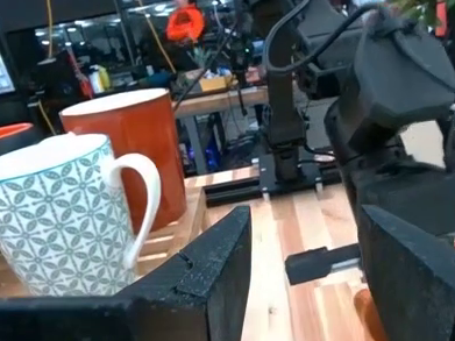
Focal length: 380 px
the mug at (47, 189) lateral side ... Left.
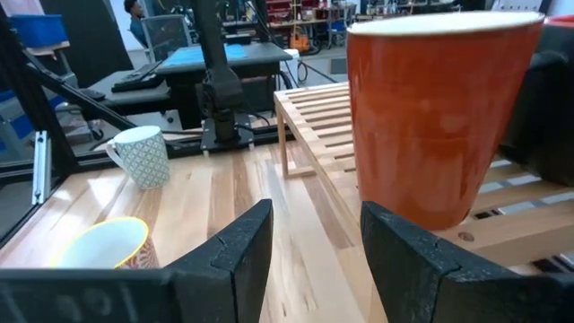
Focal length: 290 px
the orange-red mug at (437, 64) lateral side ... Right.
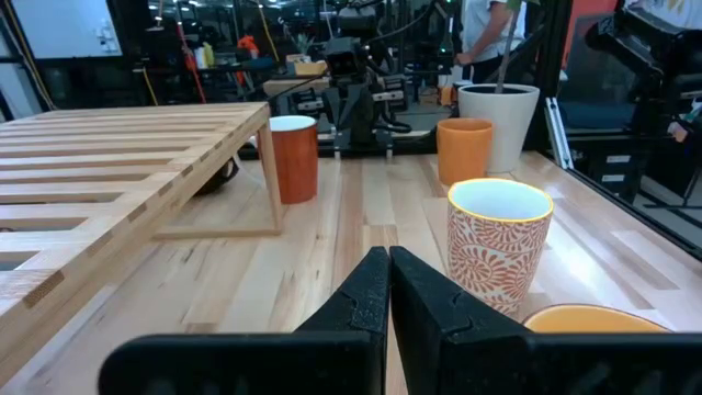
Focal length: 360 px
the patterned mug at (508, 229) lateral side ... Right.
